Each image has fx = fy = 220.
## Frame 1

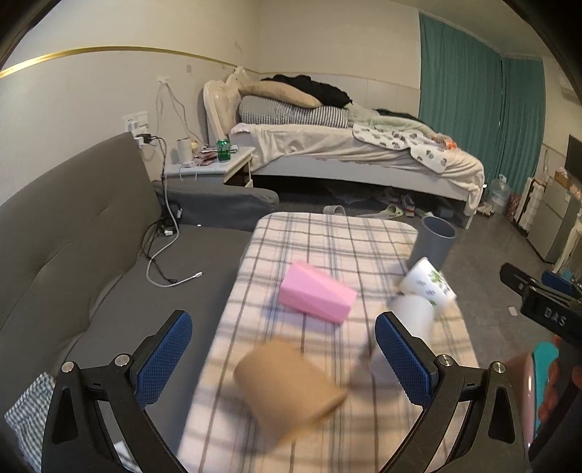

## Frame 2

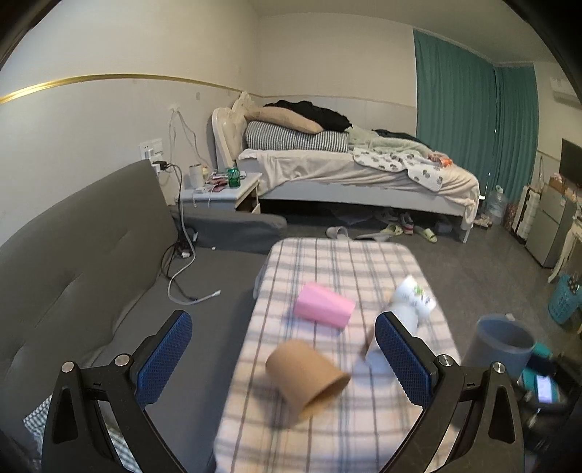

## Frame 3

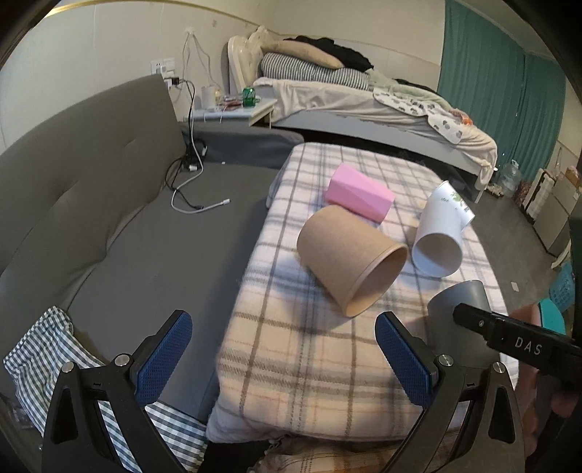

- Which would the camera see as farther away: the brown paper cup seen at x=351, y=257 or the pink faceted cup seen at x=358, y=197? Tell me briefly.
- The pink faceted cup.
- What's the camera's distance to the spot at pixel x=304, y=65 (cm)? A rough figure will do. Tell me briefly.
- 124 cm.
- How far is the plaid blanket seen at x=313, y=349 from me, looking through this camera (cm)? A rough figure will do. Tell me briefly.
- I'd say 19 cm.
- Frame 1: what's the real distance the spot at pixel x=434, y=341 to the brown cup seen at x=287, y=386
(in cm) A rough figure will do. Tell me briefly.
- Straight line: 24 cm.
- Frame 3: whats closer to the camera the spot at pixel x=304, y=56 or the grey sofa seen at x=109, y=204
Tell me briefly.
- The grey sofa seen at x=109, y=204, I think.
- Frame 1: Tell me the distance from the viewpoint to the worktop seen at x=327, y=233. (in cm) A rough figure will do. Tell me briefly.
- Depth: 48 cm.
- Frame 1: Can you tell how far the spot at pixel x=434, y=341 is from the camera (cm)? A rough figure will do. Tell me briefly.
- I'd say 26 cm.
